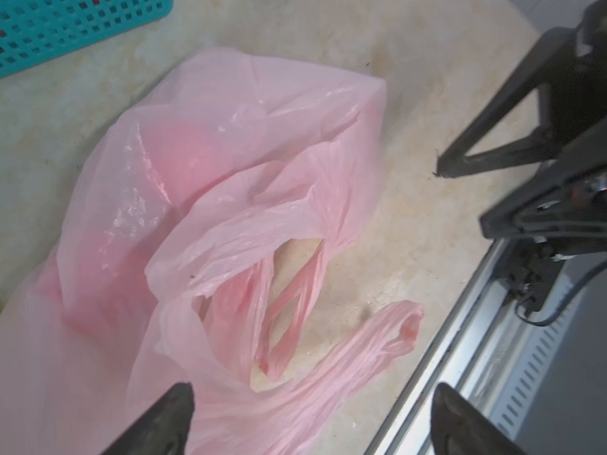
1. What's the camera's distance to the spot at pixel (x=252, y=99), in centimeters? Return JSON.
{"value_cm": 19.3}
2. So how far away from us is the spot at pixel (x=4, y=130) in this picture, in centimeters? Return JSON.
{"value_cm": 24.2}
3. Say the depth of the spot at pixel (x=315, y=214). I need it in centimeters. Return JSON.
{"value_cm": 18.0}
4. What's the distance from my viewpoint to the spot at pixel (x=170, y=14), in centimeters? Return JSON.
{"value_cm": 29.8}
